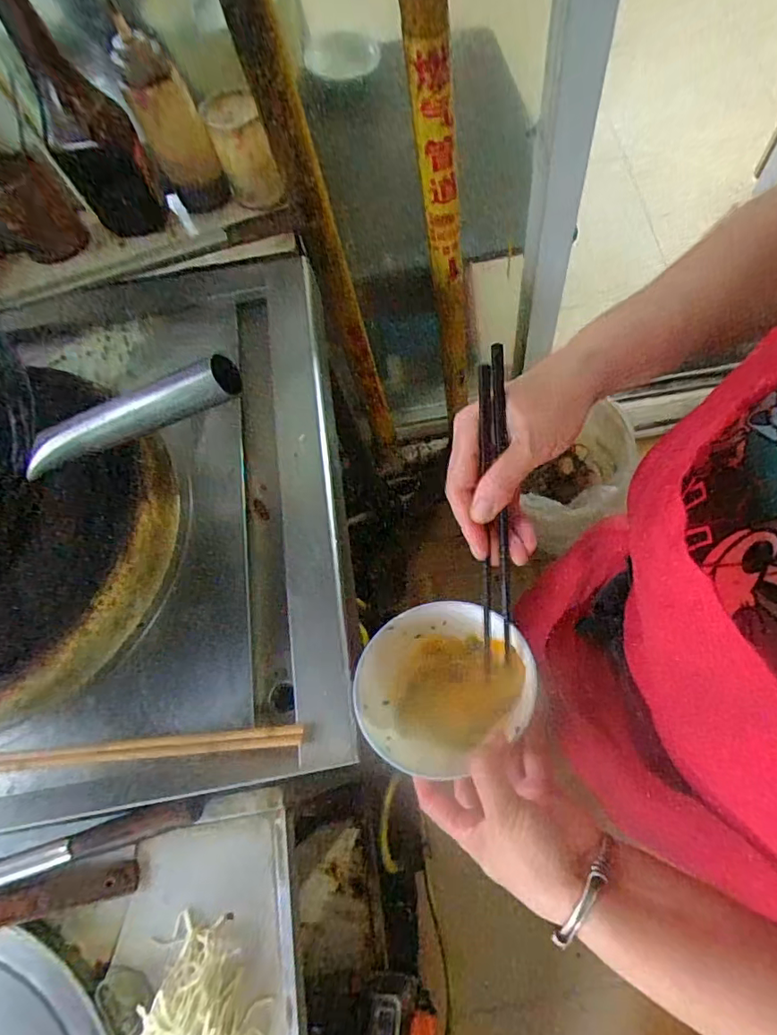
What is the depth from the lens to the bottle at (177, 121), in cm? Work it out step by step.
Opposite edges: (116, 7), (206, 214)
Real span across the line of sight ≈ 26.0 cm
Span in pixels = √((206 - 116)² + (214 - 7)²) = 226 px
Focal length ≈ 520 px
Distance = focal length · real span / span in pixels = 520 · 26.0 / 226 = 59.8 cm
